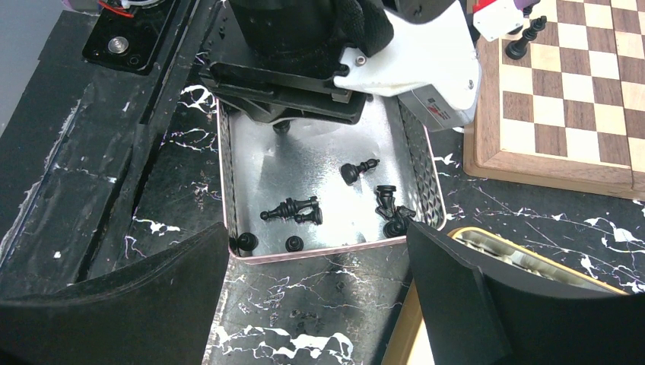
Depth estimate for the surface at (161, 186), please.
The camera is 0.304m from the surface at (161, 186).
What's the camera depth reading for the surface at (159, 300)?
I'd say 0.083m.
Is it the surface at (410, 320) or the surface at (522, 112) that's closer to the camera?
the surface at (410, 320)
